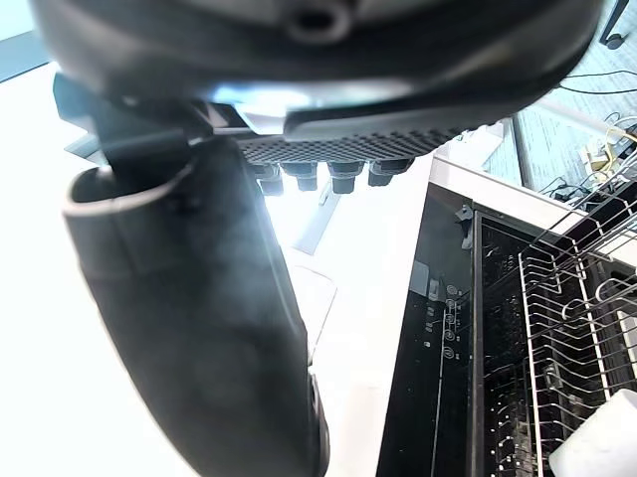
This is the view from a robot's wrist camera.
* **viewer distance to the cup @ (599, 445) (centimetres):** 29.5
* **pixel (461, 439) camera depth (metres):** 0.332
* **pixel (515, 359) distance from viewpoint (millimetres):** 422
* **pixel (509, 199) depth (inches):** 25.4
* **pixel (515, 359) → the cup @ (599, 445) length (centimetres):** 13.5
